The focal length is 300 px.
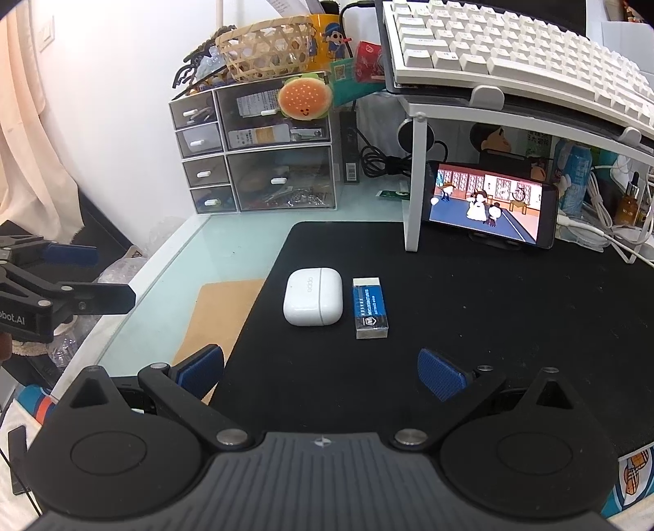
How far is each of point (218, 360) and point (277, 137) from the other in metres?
0.31

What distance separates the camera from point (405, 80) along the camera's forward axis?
0.632ft

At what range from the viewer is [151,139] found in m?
0.53

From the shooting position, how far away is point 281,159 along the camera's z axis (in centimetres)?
36.6

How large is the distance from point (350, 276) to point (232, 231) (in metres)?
0.19

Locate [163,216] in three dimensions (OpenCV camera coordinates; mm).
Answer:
(-382, -143, 648)

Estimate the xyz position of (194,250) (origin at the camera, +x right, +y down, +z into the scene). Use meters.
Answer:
(-0.160, -0.031, 0.355)

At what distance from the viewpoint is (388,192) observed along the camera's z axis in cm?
41.3

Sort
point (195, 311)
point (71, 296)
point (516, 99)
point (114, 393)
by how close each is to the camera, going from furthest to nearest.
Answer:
point (195, 311) → point (516, 99) → point (71, 296) → point (114, 393)

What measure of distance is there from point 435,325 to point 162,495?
8.64 inches

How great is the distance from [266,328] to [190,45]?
0.52 m

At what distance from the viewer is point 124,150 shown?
549 mm

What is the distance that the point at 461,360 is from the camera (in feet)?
0.63

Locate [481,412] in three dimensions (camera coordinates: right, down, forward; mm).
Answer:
(43, 37, 68)

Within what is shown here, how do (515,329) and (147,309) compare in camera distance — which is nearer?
(515,329)

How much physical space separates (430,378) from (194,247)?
13.10 inches

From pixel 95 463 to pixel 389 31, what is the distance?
31.6 cm

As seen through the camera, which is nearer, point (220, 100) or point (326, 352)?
point (326, 352)

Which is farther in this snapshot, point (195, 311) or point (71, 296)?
point (195, 311)

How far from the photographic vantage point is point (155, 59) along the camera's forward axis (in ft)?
1.34

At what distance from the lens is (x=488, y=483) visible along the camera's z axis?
0.04 metres

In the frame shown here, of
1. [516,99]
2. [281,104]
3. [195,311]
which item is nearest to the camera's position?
[516,99]

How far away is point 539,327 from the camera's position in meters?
0.20
